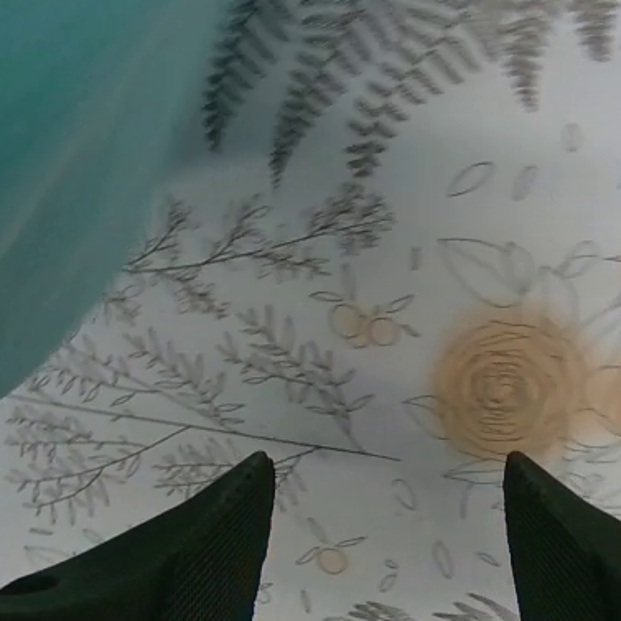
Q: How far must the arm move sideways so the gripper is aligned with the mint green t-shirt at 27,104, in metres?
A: 0.096 metres left
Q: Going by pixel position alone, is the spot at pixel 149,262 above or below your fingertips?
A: above
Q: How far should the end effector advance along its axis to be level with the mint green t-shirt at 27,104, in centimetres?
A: 8.5 centimetres
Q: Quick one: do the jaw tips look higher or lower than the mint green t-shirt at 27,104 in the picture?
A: lower
